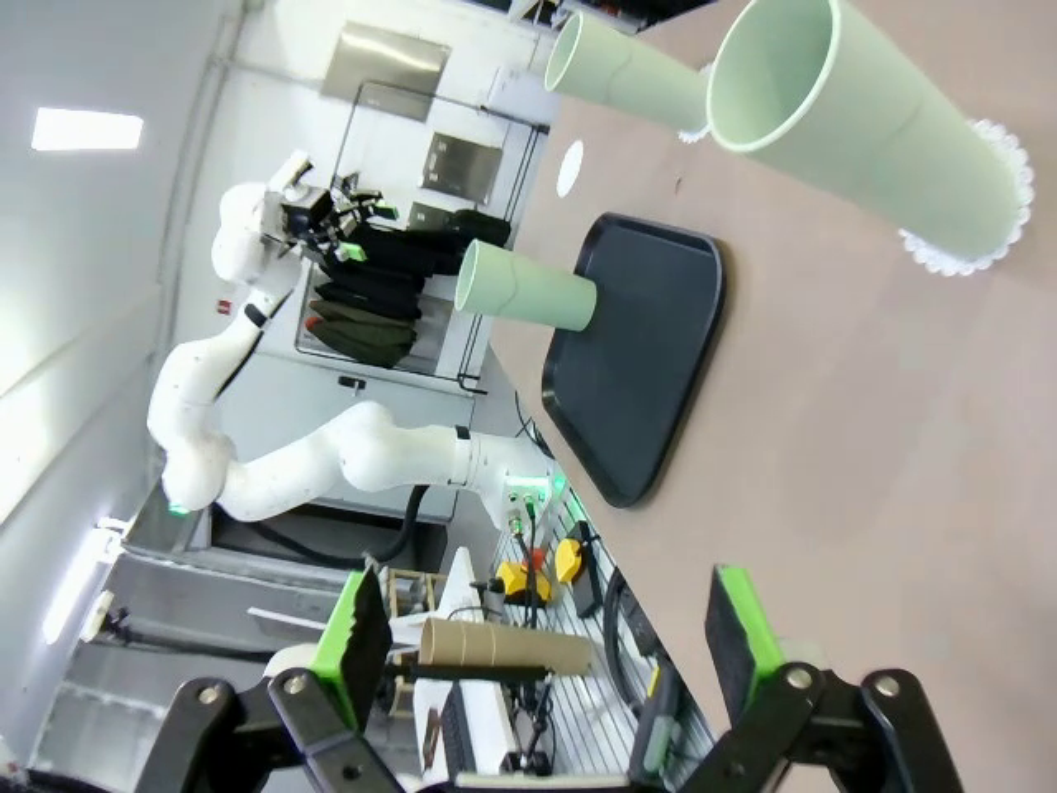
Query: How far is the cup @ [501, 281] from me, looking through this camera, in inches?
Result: 26.0 inches
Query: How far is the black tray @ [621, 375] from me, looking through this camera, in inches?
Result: 24.4 inches
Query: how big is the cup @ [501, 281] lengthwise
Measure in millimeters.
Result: 169 millimeters
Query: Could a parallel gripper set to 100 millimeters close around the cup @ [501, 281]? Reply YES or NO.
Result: YES
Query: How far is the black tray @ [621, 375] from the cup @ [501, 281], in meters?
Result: 0.173 meters
